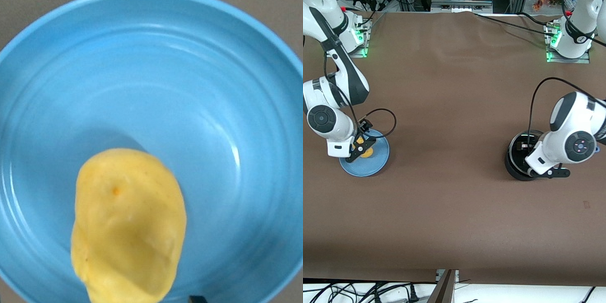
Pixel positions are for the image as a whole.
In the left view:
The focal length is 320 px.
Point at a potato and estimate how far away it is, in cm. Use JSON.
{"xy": [128, 230], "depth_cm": 15.0}
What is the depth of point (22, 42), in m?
0.150
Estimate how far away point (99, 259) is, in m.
0.154
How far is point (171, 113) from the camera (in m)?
0.170
